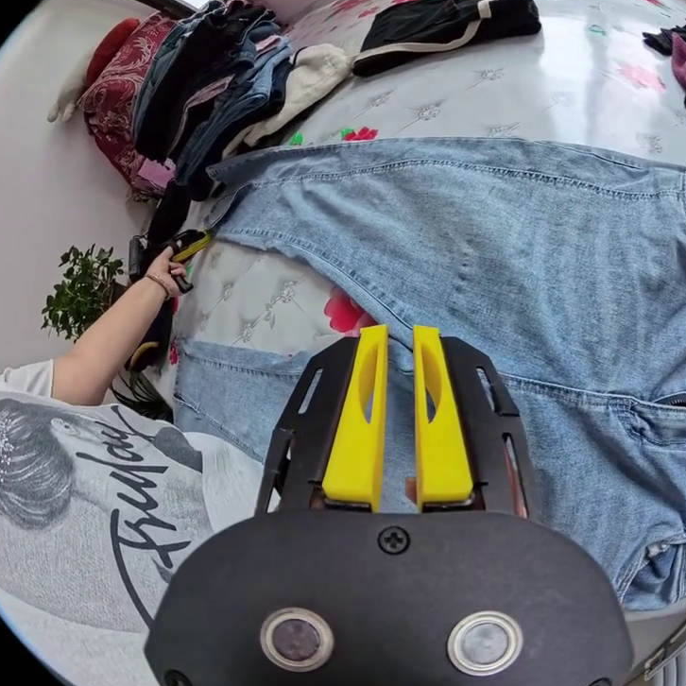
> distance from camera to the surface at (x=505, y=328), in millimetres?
Maybe 234 mm.
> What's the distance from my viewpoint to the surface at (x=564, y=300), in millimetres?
Estimated at 199 mm.
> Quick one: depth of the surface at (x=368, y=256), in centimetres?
Roughly 38.0 cm from the viewpoint.
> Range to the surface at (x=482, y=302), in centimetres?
It's 25.6 cm away.
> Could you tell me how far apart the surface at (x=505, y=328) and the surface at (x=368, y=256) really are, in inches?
They're about 8.9 in apart.
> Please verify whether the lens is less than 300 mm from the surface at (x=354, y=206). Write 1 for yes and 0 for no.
0
